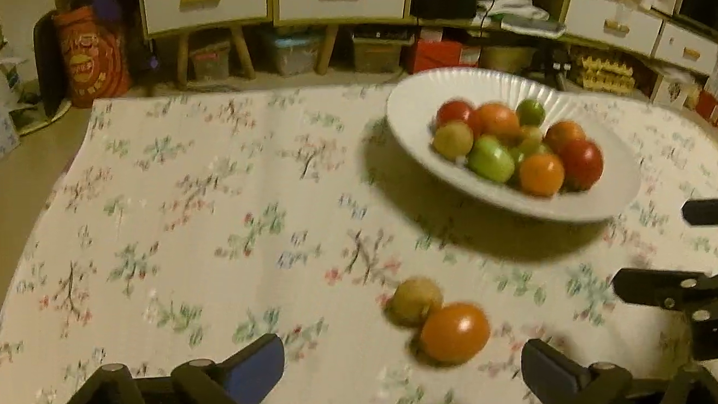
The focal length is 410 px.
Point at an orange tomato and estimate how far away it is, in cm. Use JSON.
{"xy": [454, 332], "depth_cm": 19.2}
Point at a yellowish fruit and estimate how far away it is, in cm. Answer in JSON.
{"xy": [415, 300], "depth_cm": 20.8}
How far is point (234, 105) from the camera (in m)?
0.347
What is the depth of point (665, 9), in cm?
112.8
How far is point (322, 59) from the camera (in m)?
1.130
